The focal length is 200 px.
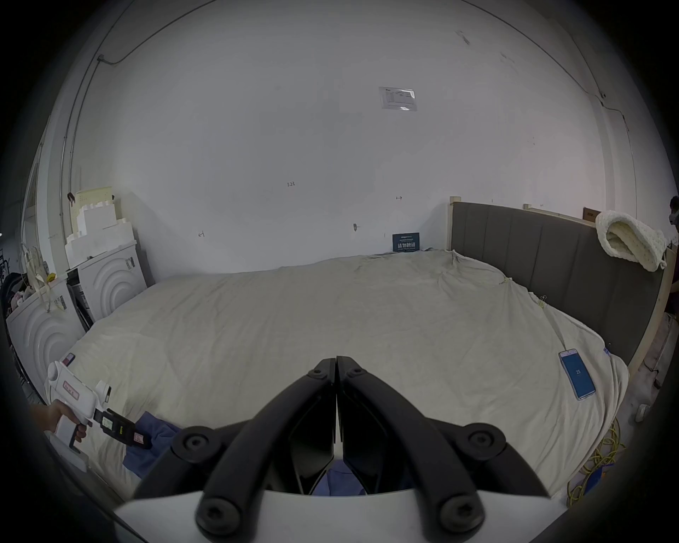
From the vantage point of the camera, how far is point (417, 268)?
860 mm

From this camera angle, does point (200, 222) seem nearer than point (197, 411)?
No

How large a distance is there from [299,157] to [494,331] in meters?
1.155

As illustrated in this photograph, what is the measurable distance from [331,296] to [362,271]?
256 mm

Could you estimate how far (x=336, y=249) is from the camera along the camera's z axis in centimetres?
117.0

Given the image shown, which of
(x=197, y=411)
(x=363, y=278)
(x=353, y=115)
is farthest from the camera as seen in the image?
(x=353, y=115)

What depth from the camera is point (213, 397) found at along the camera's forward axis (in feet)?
1.041

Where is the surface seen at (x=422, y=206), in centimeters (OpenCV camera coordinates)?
(49.5, -39.8, 111.0)

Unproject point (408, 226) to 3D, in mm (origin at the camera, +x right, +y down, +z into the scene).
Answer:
(416, -276, 1149)

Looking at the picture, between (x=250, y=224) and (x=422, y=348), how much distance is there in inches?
42.41

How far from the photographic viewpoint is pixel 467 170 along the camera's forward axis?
3.391 ft

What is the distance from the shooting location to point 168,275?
3.771 ft

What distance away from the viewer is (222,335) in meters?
0.524

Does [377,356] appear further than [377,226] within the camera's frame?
No

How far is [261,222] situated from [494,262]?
1203mm

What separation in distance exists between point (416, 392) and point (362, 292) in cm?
43.6

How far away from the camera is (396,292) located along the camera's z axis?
68.9 centimetres

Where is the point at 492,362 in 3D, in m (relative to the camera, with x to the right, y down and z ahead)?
(0.340, 0.202, 0.333)

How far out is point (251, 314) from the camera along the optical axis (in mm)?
634

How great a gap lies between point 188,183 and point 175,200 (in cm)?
16.0

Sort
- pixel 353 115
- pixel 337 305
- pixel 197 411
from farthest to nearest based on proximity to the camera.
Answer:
pixel 353 115 → pixel 337 305 → pixel 197 411

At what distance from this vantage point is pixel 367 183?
1054 mm
